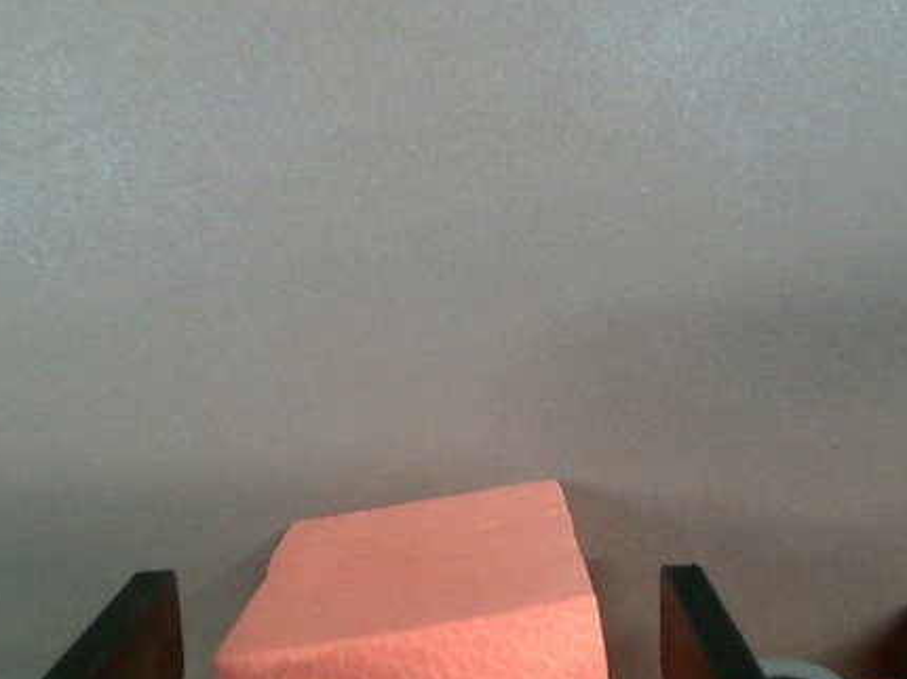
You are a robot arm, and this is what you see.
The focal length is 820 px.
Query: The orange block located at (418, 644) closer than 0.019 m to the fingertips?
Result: No.
